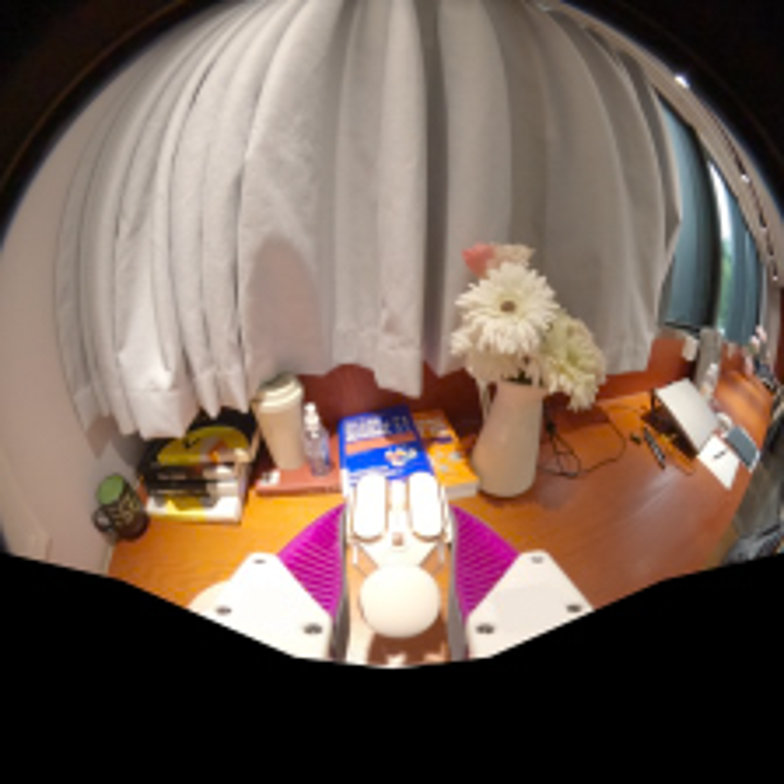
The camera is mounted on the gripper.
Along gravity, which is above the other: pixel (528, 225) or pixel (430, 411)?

Pixel (528, 225)

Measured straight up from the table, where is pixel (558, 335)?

About 29.7 cm

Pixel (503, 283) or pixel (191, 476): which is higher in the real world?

Pixel (503, 283)

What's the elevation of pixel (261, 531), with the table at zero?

About 0.0 cm

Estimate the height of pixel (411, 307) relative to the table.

About 31.1 cm

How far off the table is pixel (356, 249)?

About 38.1 cm

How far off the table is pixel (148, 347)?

About 31.2 cm

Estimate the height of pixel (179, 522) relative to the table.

About 0.0 cm

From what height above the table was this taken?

About 40.5 cm

